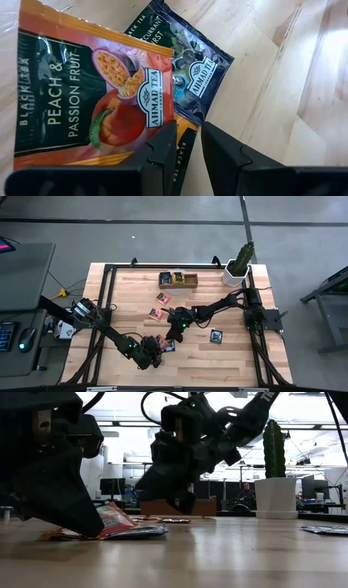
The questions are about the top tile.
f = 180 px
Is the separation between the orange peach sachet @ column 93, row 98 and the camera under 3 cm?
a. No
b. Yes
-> a
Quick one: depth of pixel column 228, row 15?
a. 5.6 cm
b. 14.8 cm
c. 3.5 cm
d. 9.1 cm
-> b
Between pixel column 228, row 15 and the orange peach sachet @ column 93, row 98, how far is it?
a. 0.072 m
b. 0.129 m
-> b
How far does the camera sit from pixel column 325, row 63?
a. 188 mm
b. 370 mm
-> a
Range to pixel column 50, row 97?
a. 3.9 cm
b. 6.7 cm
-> b
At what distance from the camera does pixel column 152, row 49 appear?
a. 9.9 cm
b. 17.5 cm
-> a
